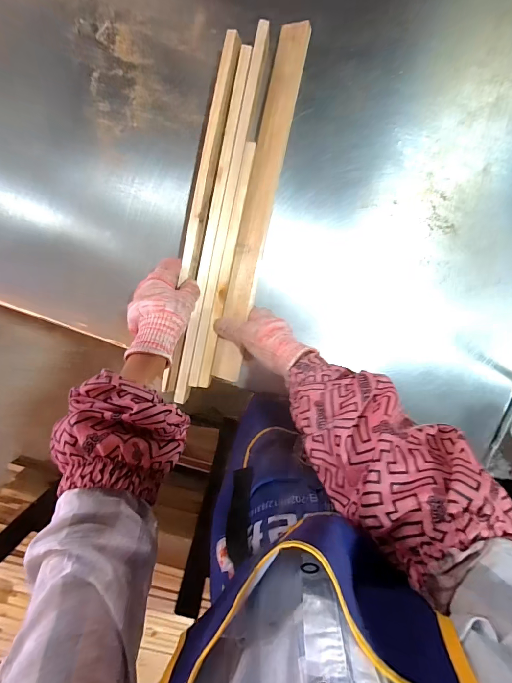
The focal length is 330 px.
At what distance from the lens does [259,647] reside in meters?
0.191

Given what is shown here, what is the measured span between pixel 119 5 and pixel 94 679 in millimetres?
737

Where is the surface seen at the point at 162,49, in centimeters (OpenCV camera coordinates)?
(-13.4, -41.9, 48.1)

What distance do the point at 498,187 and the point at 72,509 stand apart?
0.660 meters

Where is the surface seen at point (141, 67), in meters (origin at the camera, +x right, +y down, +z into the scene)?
(-0.163, -0.391, 0.479)

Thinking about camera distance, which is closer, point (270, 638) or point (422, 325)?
point (270, 638)

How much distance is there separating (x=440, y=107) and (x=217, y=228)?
37.0 centimetres

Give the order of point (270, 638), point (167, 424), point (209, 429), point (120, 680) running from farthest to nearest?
1. point (209, 429)
2. point (167, 424)
3. point (120, 680)
4. point (270, 638)

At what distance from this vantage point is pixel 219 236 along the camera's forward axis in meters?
0.469

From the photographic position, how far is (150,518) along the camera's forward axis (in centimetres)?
31.5

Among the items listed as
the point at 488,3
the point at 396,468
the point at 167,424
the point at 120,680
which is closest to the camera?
the point at 120,680

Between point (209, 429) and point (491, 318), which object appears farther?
point (209, 429)

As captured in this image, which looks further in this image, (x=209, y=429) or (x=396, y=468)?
(x=209, y=429)

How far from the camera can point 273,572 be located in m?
0.236

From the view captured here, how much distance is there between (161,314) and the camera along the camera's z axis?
0.402 meters

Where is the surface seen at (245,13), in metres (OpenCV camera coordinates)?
(-0.014, -0.470, 0.480)

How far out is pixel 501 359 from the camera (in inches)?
20.21

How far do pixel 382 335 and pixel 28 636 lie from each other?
0.520m

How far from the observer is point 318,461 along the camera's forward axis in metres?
0.347

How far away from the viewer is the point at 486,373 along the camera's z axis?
516mm

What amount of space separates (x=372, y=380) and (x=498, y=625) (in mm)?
203

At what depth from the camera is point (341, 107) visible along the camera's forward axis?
1.618ft

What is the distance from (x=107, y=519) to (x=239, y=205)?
401 millimetres
